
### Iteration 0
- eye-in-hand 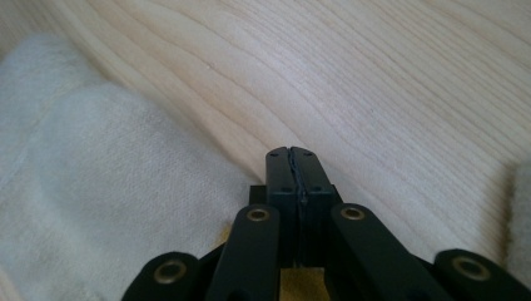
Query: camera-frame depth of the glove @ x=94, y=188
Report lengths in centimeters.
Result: 9.5 cm
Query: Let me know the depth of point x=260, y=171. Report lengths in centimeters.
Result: 10.7 cm
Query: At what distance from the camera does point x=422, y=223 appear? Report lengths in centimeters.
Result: 10.6 cm

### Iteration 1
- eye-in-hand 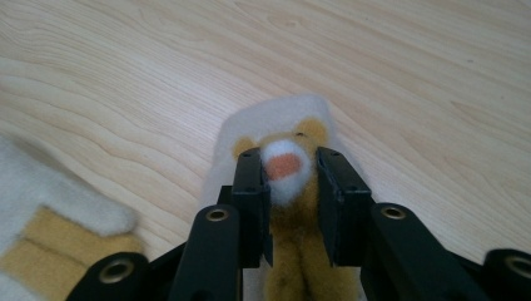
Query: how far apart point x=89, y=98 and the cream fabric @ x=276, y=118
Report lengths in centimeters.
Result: 14.8 cm
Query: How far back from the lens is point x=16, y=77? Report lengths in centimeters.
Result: 21.9 cm

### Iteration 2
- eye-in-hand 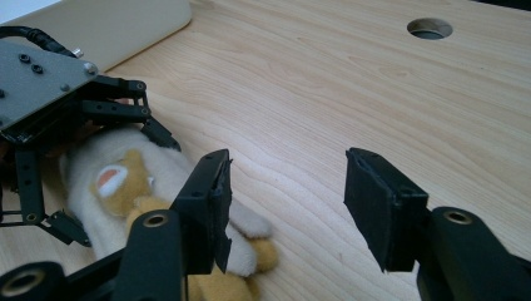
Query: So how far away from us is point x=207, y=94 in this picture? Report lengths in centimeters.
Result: 30.6 cm
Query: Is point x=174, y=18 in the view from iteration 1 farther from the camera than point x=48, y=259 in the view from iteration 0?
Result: yes

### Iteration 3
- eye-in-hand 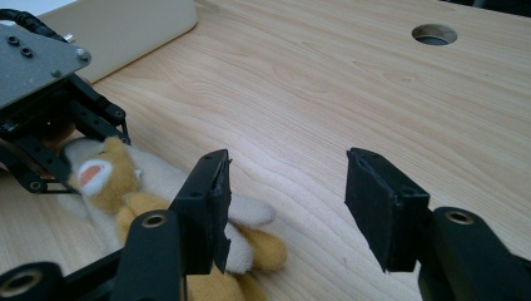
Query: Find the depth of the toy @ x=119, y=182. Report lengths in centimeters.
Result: 16.7 cm
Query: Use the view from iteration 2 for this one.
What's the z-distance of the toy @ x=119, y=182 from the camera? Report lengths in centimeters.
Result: 17.7 cm

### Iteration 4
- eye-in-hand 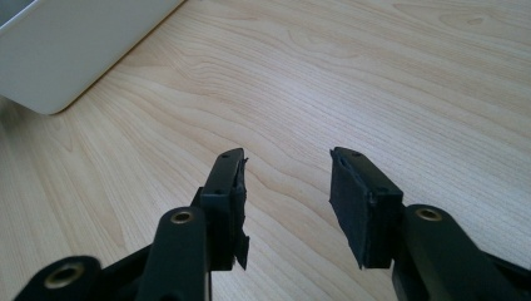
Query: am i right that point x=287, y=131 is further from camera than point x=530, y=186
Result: yes
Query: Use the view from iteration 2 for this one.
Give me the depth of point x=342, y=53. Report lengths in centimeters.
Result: 32.1 cm
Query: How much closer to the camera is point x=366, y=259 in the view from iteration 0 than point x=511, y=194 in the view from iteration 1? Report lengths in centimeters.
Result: 13.9 cm
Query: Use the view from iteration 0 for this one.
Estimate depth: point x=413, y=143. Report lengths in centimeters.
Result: 11.4 cm
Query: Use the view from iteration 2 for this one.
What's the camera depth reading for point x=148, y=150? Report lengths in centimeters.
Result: 20.6 cm
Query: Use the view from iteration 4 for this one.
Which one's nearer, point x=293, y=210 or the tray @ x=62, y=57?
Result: point x=293, y=210
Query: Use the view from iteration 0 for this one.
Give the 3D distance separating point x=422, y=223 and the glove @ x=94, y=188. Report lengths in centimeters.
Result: 12.3 cm
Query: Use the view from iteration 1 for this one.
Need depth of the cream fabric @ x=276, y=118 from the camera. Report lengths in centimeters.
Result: 18.7 cm
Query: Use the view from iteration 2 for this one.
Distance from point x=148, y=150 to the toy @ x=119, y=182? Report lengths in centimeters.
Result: 3.7 cm
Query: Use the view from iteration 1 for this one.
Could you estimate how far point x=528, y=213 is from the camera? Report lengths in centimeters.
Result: 18.7 cm
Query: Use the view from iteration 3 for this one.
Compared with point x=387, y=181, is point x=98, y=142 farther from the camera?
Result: yes
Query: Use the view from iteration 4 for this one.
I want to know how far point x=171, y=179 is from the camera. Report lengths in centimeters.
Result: 22.3 cm
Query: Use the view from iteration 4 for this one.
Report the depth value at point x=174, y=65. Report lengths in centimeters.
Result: 29.3 cm
